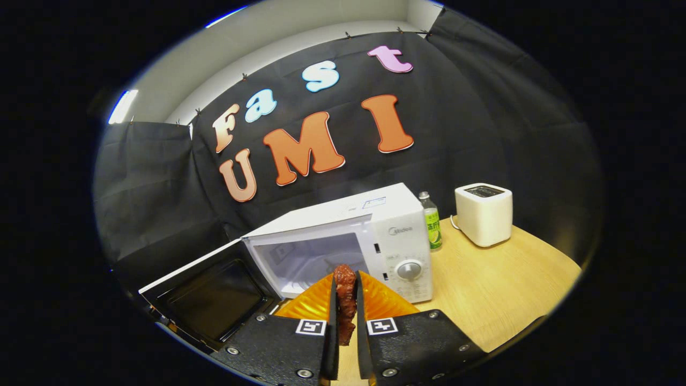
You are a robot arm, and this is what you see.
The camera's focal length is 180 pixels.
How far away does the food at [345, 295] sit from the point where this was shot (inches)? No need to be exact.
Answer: 4 in
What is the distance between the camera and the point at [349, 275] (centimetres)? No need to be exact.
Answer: 12 cm
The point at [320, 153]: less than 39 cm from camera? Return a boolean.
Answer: False
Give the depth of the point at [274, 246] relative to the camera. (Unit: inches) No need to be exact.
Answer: 18 in
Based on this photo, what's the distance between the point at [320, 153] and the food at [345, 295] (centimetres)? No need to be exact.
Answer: 68 cm
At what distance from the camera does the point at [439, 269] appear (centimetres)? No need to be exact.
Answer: 37 cm
